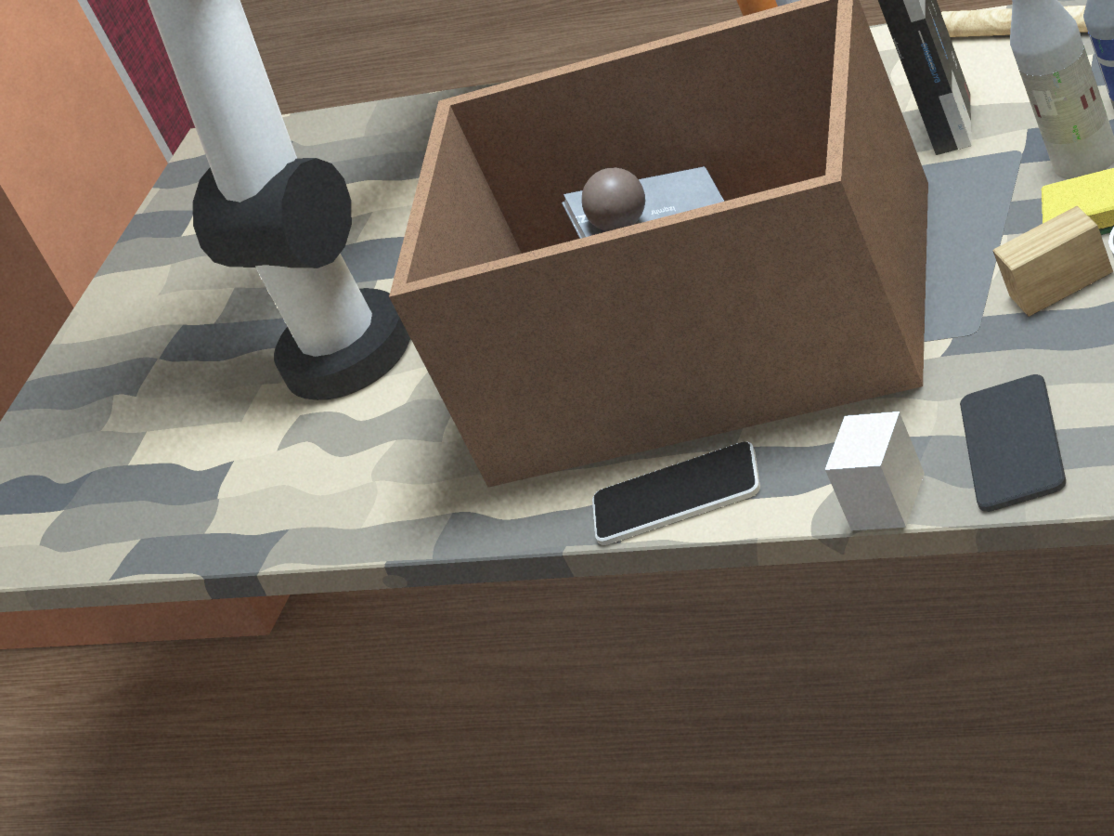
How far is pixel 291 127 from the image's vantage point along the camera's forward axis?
10.914ft

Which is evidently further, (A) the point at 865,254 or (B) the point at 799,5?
(B) the point at 799,5

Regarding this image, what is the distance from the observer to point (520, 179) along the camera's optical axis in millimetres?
2803

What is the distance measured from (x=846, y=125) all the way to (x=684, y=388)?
266 millimetres

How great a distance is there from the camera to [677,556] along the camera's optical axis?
2511 mm

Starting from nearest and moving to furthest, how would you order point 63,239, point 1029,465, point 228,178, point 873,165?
point 1029,465 < point 873,165 < point 228,178 < point 63,239

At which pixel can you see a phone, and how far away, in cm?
(675, 493), 254.4 cm

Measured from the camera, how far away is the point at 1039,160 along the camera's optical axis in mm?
2733

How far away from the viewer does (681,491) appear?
254.3 centimetres

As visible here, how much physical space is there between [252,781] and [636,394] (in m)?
1.105

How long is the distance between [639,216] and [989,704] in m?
0.773

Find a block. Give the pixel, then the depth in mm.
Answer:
(1053,260), 2538 mm

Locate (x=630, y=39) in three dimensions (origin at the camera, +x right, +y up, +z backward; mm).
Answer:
(110, 566, -4511)

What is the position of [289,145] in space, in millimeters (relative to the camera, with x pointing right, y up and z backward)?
(-247, 251, -2782)

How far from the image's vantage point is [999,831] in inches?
117.97

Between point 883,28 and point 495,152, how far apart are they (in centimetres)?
46.7

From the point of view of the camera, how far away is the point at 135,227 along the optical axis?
10.786 feet

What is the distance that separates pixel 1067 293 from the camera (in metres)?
2.559

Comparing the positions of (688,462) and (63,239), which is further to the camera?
(63,239)
